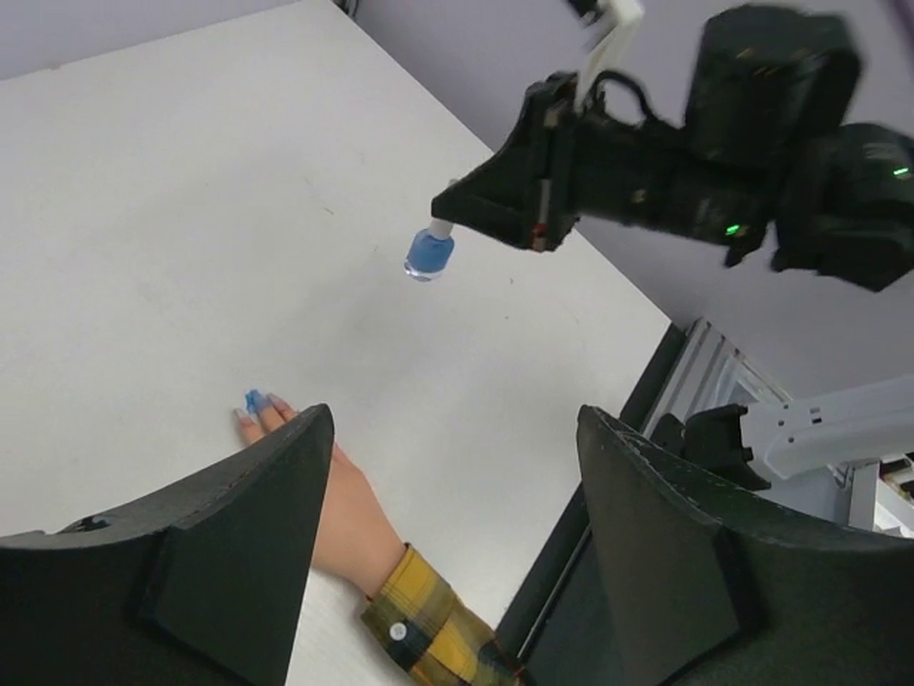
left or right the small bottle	left
